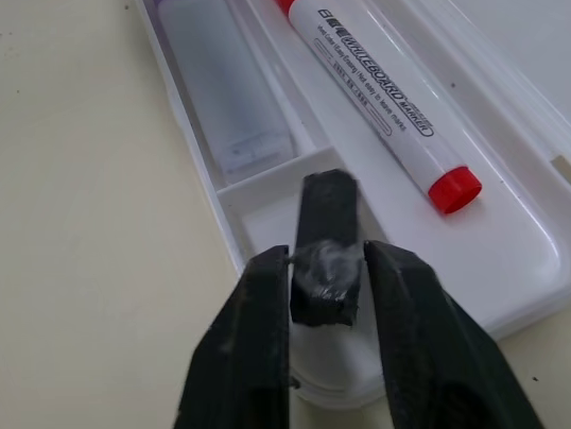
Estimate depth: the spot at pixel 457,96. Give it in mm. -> 143 mm
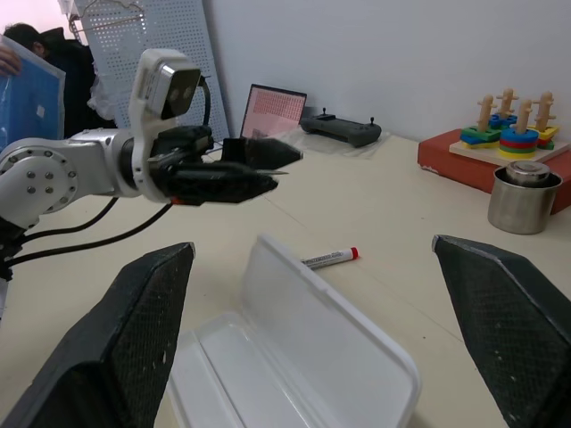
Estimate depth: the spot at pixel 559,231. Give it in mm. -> 450 mm
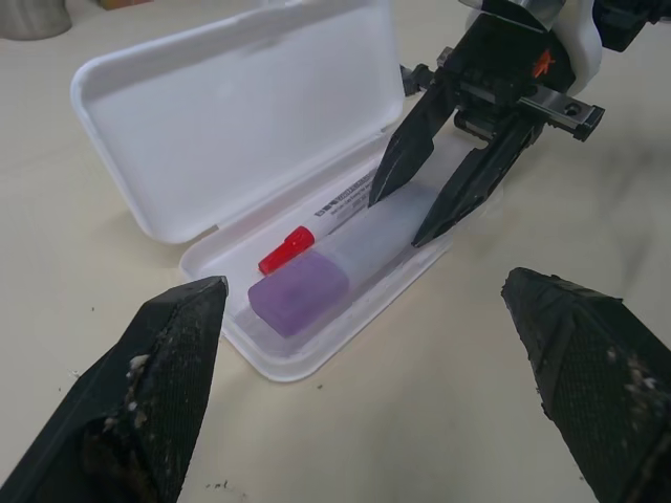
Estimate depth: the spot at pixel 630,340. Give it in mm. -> 66 mm
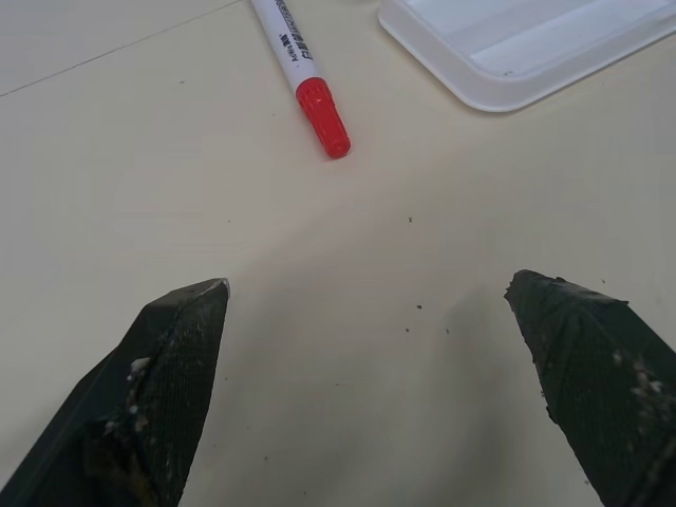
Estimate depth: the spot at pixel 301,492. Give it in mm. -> 97 mm
